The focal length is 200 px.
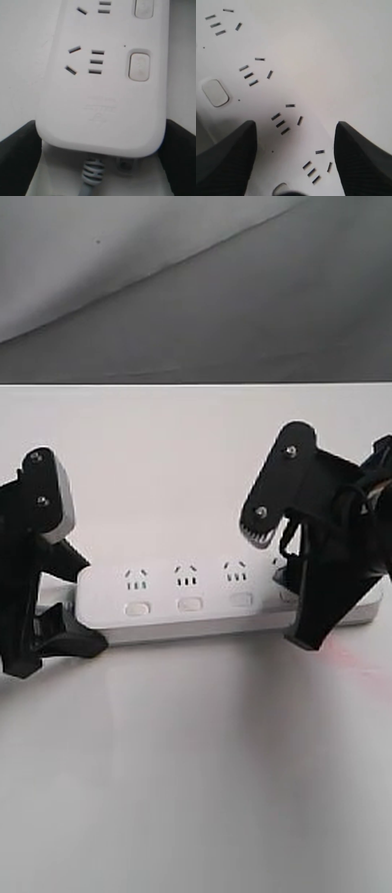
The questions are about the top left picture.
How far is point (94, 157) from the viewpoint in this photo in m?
0.104

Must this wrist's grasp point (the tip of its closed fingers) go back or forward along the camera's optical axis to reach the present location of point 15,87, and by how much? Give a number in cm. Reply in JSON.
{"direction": "forward", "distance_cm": 2.5}

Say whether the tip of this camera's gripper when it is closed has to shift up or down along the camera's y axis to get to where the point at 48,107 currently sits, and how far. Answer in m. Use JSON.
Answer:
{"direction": "up", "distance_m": 0.022}

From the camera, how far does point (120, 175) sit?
122 millimetres

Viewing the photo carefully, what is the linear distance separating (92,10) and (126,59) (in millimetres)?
37

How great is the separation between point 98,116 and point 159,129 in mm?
29

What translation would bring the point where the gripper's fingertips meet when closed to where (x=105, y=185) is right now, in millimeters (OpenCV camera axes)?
(2, 25, 1)

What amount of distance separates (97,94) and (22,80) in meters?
0.074

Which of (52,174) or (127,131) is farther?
(52,174)

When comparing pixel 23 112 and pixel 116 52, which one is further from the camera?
pixel 23 112

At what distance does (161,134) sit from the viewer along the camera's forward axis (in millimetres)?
95

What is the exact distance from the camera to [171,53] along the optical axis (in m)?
0.148

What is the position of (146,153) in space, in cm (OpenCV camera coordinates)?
(2.2, 2.5, 9.1)

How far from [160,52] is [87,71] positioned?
0.040 m

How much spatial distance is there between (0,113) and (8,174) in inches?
3.45

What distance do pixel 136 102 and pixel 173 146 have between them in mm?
25

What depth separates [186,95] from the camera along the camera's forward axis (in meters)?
0.139

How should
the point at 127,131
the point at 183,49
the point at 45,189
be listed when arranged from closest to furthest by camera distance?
the point at 127,131 < the point at 45,189 < the point at 183,49

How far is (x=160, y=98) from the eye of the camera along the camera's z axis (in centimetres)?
9.9

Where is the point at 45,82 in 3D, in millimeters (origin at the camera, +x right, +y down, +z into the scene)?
(-27, -8, 104)

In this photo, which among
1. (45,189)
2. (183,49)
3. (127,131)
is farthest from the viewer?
(183,49)

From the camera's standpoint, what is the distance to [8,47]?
0.156 meters

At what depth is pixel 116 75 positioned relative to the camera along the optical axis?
102mm

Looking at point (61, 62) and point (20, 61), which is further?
point (20, 61)

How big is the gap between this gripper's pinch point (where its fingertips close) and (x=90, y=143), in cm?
2.9

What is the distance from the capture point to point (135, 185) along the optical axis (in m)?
0.121

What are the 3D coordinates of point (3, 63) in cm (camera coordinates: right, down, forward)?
(-7.2, -2.6, 15.2)
